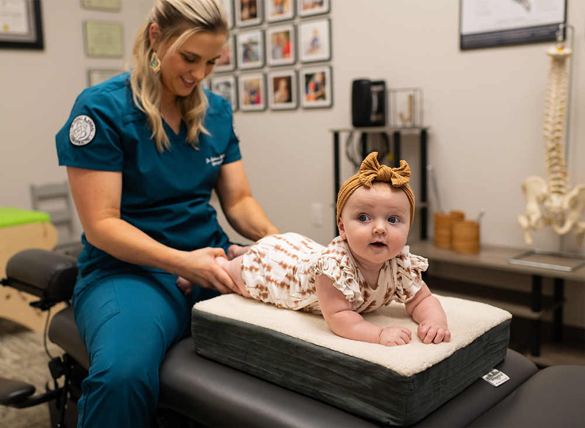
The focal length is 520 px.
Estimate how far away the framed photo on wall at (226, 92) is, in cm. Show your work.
Endpoints: (233, 75), (233, 111)
Physical size ≈ 24.3 cm
Apparent size = 111 - 75 = 36 px
Depth = focal length × physical size / apparent size = 520 × 24.3 / 36 = 351.0 cm
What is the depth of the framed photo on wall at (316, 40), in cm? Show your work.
Endpoints: (314, 20), (314, 61)
Physical size ≈ 23.7 cm
Apparent size = 61 - 20 = 41 px
Depth = focal length × physical size / apparent size = 520 × 23.7 / 41 = 300.6 cm
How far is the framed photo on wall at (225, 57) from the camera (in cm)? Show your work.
Endpoints: (231, 34), (231, 70)
Physical size ≈ 24.1 cm
Apparent size = 70 - 34 = 36 px
Depth = focal length × physical size / apparent size = 520 × 24.1 / 36 = 348.1 cm
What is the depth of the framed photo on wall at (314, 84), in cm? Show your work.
Endpoints: (316, 66), (316, 107)
Physical size ≈ 24.1 cm
Apparent size = 107 - 66 = 41 px
Depth = focal length × physical size / apparent size = 520 × 24.1 / 41 = 305.7 cm
